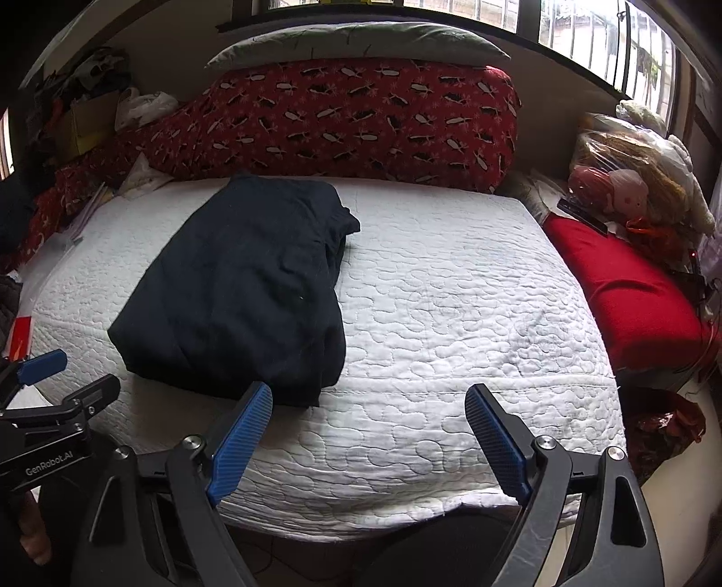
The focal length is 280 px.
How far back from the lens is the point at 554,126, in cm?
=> 59.5 cm
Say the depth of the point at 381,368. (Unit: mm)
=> 245 mm
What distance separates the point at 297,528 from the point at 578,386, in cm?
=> 31.8 cm
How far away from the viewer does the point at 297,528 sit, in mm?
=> 186 mm
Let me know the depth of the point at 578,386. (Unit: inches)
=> 9.1 in
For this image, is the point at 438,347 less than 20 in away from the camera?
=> yes
